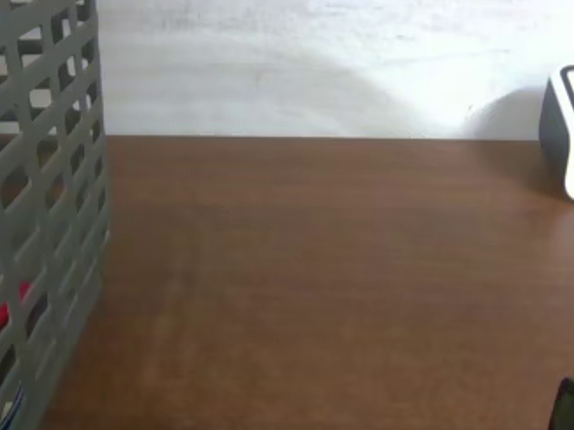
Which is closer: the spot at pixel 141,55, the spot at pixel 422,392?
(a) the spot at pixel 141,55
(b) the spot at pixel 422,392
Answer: (b)
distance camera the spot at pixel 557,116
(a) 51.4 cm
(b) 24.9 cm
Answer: (a)
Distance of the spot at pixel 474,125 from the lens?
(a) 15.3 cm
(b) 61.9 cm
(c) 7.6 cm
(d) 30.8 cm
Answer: (b)
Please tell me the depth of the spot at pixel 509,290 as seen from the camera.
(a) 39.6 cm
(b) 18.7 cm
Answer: (a)
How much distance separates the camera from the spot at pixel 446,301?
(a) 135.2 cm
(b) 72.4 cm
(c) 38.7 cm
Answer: (c)
